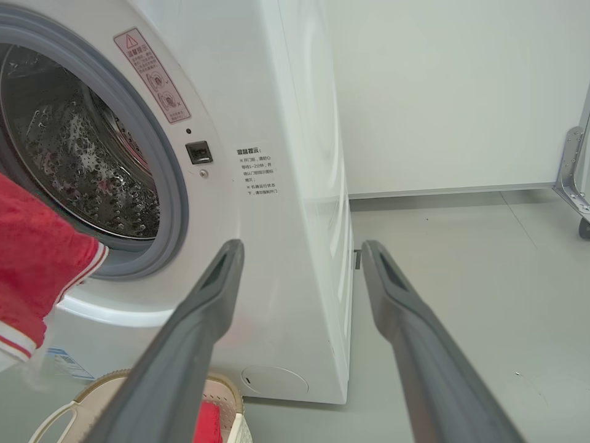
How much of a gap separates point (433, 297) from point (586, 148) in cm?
56.4

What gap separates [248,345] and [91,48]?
37.0 cm

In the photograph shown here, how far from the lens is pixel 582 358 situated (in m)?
0.482

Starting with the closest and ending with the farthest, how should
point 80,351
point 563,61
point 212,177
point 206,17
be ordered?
point 206,17 < point 212,177 < point 80,351 < point 563,61

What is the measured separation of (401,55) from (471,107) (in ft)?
0.701

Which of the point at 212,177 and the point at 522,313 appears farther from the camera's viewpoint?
the point at 522,313

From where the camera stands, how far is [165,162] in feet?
0.954

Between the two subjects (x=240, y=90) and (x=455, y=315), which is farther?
(x=455, y=315)

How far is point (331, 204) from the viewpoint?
1.502 feet

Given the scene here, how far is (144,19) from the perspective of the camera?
22.5cm

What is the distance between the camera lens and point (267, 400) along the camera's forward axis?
0.517m

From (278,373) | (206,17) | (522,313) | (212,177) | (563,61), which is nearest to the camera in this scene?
(206,17)

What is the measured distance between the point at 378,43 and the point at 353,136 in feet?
0.711

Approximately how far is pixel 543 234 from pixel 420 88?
18.86 inches

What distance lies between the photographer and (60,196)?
44.9cm

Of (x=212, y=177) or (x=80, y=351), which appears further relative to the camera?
(x=80, y=351)

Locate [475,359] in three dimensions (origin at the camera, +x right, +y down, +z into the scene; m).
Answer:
(0.320, 0.244, 0.519)

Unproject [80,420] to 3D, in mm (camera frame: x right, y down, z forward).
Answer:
(-328, 302, 417)

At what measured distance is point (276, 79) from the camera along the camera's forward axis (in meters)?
0.229

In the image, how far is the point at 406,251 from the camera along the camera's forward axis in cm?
80.1

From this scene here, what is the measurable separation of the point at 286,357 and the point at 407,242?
54.4 centimetres

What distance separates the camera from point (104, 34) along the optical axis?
0.245 meters

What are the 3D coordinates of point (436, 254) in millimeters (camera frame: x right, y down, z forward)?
(358, 83, 771)
